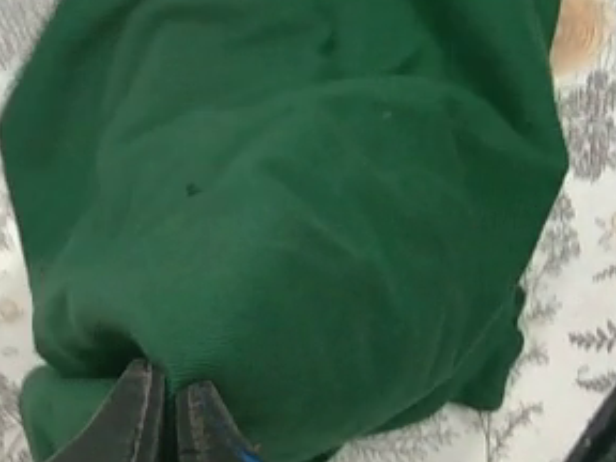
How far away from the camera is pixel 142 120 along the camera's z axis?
0.318 metres

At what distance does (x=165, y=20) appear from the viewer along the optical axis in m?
0.332

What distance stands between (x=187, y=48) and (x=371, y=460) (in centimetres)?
19.1

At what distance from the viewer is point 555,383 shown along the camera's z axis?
1.255 ft

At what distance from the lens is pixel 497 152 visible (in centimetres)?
30.3

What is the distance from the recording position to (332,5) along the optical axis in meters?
0.342

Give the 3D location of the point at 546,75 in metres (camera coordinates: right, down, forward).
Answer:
(0.090, -0.059, 0.345)

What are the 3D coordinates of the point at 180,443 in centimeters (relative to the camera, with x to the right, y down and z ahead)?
(-1.6, 2.7, 10.3)

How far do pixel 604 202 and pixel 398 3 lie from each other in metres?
0.129

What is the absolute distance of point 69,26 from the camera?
334 millimetres

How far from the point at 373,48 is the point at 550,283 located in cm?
13.2

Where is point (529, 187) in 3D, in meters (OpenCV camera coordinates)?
(0.079, -0.015, 0.322)

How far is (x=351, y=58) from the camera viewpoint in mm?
334

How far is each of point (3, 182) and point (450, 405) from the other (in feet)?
0.723

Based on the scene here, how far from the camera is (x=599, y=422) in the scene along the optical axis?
385mm

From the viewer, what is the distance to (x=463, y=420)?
37.6cm
